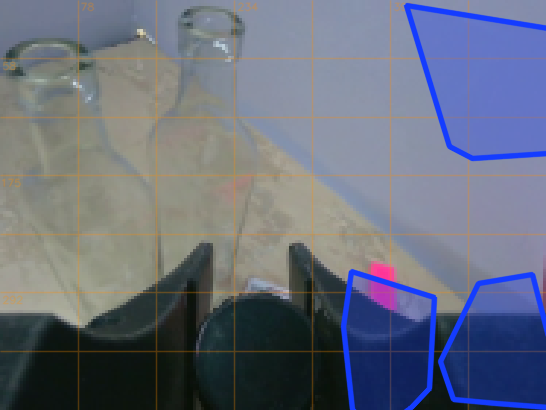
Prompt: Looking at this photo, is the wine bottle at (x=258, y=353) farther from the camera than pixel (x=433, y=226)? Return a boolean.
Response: False

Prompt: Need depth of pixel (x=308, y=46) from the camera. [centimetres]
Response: 41.5cm

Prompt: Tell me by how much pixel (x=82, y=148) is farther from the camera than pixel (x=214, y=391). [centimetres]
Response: 6.1cm

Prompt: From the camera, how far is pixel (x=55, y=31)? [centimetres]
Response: 57.0cm

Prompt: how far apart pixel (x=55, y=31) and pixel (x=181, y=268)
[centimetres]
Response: 63.2cm

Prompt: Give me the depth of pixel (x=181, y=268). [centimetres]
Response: 11.1cm

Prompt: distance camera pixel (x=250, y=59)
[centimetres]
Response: 49.0cm

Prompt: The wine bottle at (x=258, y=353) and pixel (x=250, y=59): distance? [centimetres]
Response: 46.2cm

